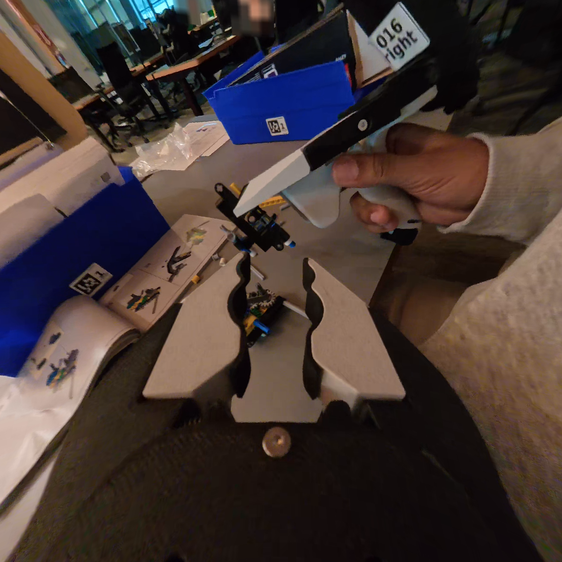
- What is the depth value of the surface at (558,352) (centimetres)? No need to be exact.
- 9cm.
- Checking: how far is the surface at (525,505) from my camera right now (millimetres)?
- 70mm.
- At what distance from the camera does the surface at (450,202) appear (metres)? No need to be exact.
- 0.17m.
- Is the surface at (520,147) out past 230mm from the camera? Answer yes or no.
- No.
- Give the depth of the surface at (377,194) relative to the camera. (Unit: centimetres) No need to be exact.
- 18cm.
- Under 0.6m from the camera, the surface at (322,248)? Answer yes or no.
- Yes.
